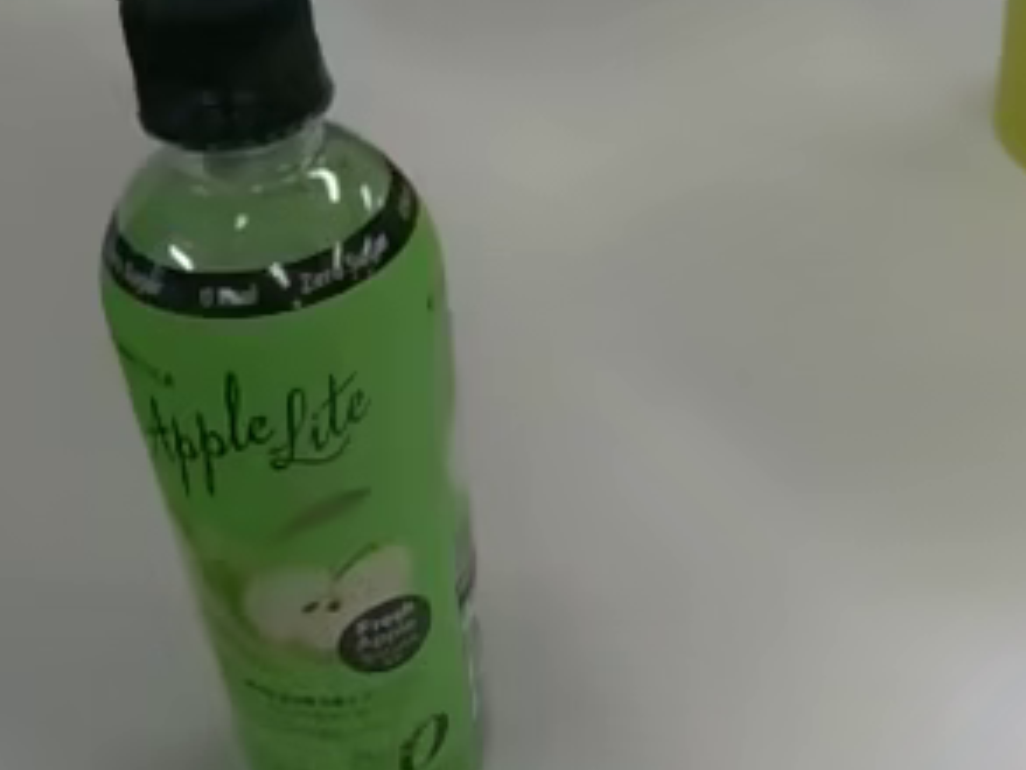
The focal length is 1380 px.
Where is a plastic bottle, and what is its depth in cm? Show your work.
Location: (295, 456)
Edge pixels: (141, 436), (448, 339)
Apparent span = sqrt((448 - 141)**2 + (436 - 339)**2) = 322 px
Real span ~ 6.0 cm
Distance from the camera = focal length * real span / apparent span = 1380 * 6.0 / 322 = 25.7 cm
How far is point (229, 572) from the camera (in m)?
0.273
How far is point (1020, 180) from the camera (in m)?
0.536
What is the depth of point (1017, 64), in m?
0.533
